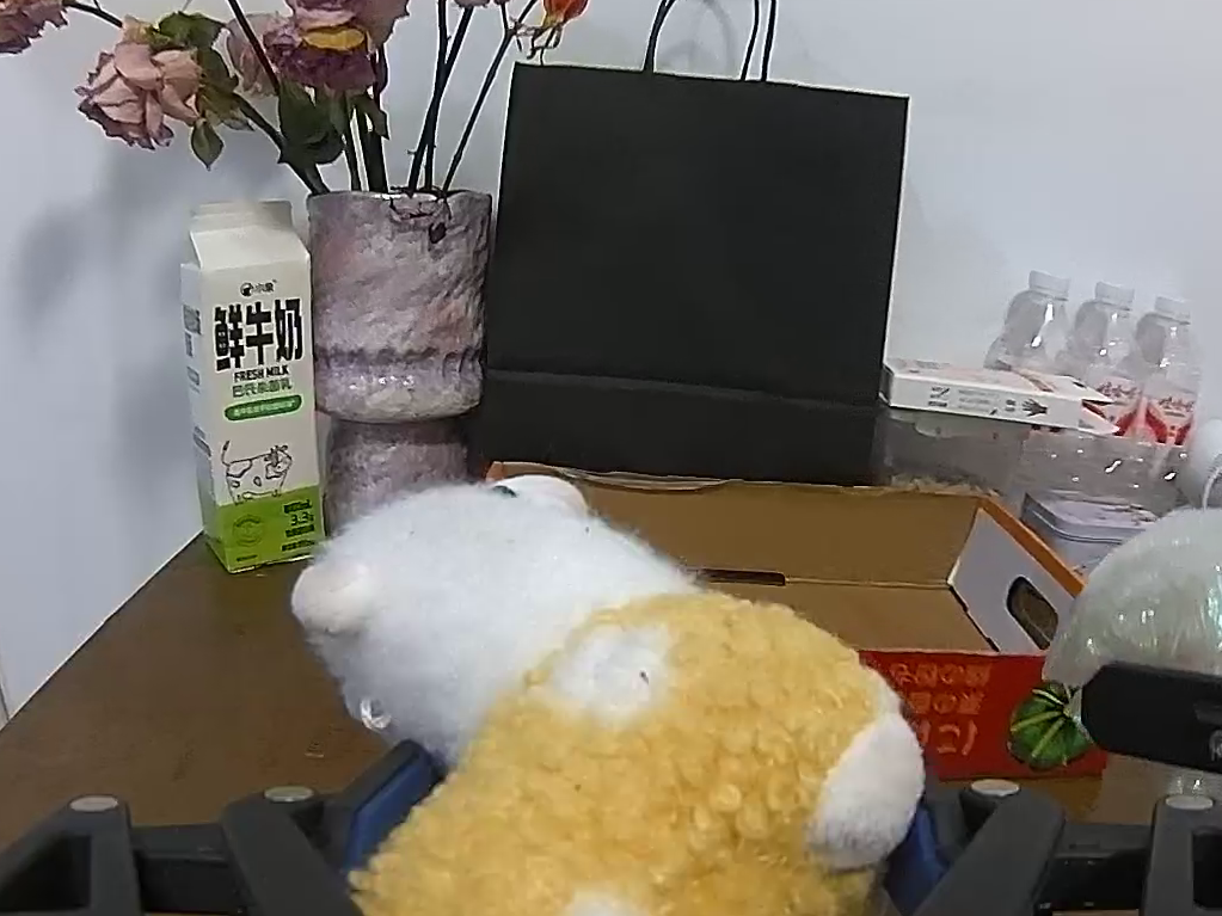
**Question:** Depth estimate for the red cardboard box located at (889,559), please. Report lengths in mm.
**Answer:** Approx. 589 millimeters.

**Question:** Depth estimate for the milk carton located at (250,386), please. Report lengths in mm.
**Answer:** Approx. 510 millimeters.

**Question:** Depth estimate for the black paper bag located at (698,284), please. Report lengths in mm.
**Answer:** Approx. 543 millimeters.

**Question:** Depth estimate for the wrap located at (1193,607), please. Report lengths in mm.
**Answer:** Approx. 153 millimeters.

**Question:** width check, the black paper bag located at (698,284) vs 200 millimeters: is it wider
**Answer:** Yes.

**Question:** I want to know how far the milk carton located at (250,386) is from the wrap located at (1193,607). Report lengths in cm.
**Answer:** Approx. 51.3 centimeters.

